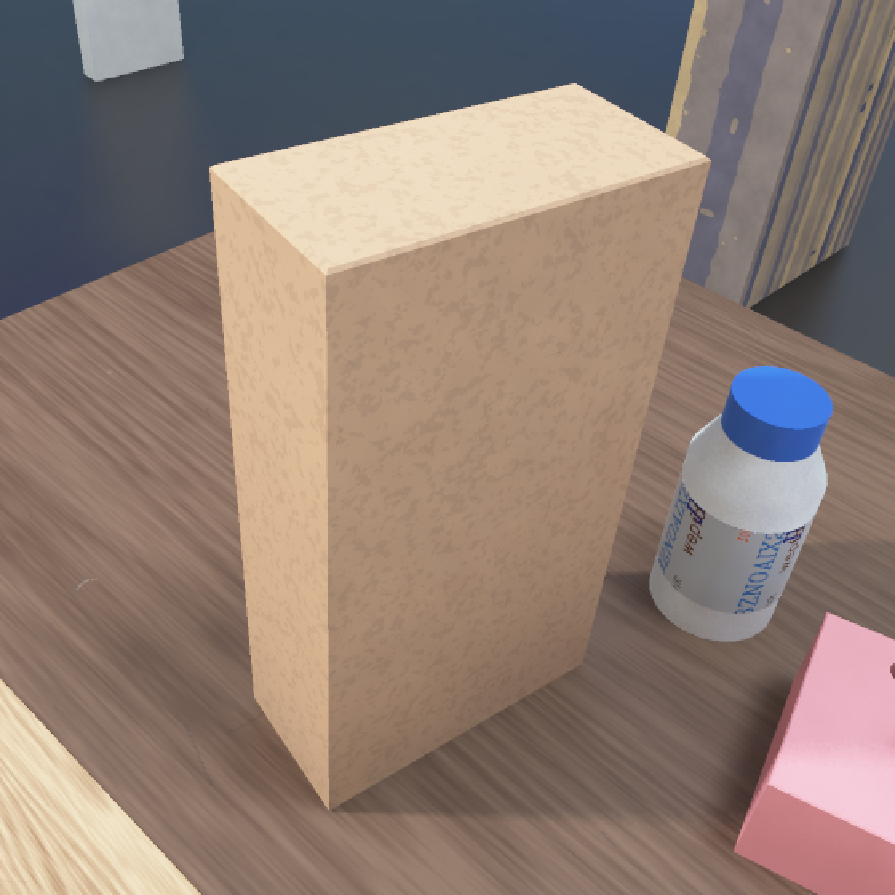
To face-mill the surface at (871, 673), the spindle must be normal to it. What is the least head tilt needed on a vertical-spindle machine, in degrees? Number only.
0

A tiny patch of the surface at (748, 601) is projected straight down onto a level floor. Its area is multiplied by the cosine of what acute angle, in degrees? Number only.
90

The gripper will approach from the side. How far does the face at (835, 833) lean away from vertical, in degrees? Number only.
0

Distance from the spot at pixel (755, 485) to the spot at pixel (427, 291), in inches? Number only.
6.1

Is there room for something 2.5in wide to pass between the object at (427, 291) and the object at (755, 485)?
no

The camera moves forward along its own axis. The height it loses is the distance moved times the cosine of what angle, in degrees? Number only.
49

